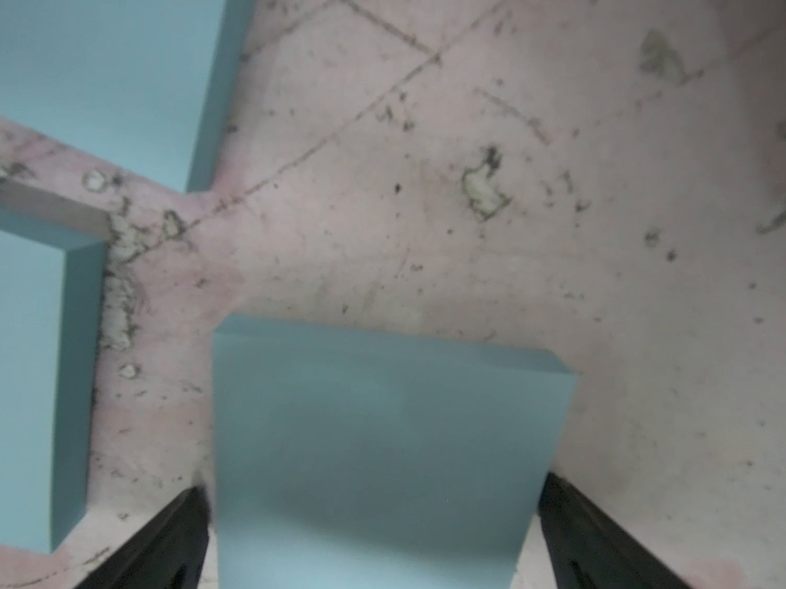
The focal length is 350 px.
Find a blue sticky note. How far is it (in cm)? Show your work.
Position in the image: (384, 443)
Opposite edges: (215, 459), (538, 497)
Size in the image = √((538 - 215)² + (497 - 459)²) = 325 px
Real size ≈ 7.6 cm
Distance = focal length × real size / size in the image = 350 × 7.6 / 325 = 8.2 cm
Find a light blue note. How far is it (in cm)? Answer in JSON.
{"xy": [114, 74], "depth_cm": 5.8}
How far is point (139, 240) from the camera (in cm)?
7.5
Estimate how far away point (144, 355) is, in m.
0.083
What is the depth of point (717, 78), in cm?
6.6
